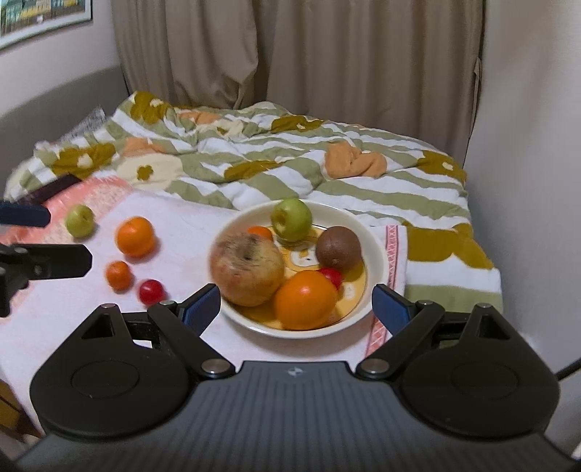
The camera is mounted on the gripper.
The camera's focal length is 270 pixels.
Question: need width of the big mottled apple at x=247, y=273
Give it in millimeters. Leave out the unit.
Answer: 72

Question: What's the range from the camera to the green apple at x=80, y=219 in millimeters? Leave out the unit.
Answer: 326

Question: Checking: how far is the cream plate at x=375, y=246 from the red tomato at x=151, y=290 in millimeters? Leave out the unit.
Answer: 255

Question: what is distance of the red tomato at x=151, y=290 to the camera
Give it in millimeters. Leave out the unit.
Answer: 257

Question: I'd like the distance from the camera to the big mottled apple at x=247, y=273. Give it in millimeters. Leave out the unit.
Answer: 228

